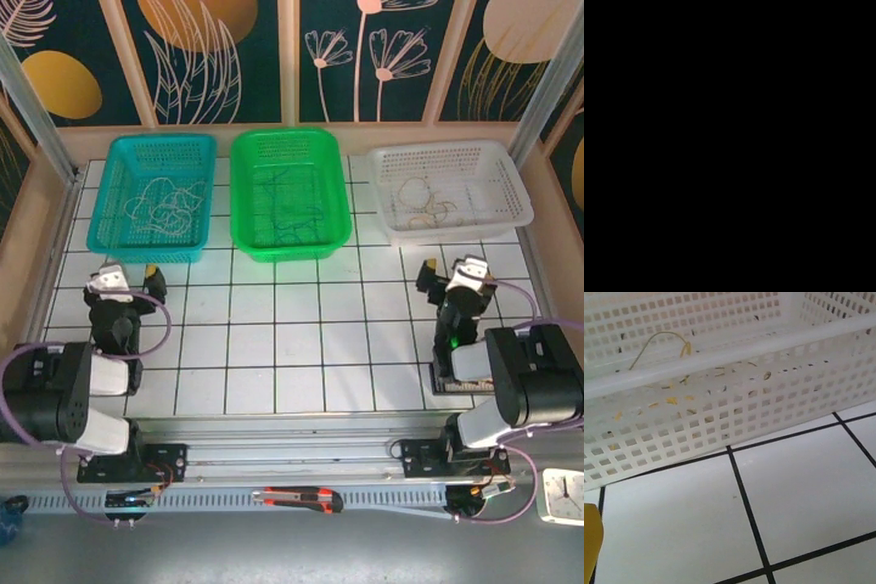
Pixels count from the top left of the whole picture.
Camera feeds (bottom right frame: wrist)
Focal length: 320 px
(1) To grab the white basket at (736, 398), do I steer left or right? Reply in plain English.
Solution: To grasp the white basket at (736, 398), the jaws have to slide left.
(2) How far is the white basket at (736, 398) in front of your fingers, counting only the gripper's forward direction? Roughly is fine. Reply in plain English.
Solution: In the gripper's forward direction, the gap from the tips to the white basket at (736, 398) measures 5 inches.
